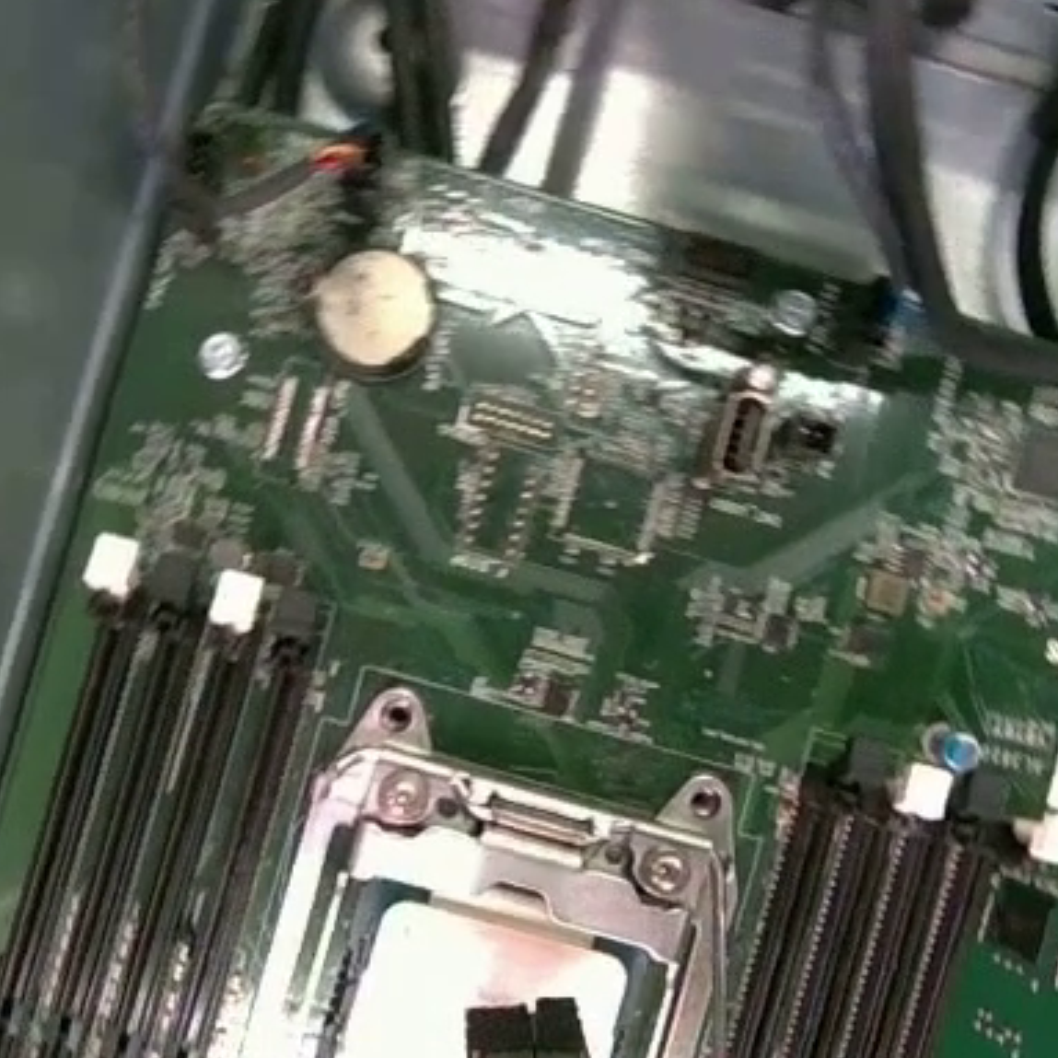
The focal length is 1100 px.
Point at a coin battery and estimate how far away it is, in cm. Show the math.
Position in the image: (368, 313)
Endpoints: (331, 265), (421, 355)
Apparent size = √((421 − 331)² + (355 − 265)²) = 127 px
True size ≈ 2.1 cm
Distance from the camera = focal length × true size / apparent size = 1100 × 2.1 / 127 = 18.2 cm
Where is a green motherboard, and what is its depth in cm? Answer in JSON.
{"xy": [633, 490], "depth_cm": 19.3}
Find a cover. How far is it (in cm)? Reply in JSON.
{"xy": [498, 821], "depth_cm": 18.5}
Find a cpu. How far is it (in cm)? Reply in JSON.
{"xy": [415, 998], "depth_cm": 18.2}
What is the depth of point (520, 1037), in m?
0.144
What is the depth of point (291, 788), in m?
0.189
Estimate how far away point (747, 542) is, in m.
0.193
